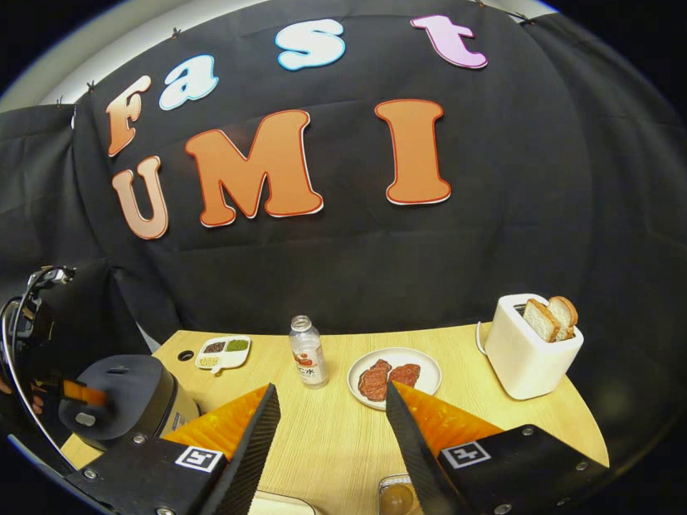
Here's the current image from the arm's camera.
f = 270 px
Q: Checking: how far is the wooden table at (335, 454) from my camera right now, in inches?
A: approximately 13.1 in
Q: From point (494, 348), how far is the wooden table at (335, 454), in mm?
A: approximately 409 mm
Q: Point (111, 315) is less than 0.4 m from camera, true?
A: no
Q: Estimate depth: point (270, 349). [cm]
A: approximately 68.2 cm
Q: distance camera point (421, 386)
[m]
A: approximately 0.473 m
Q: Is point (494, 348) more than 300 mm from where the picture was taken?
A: yes
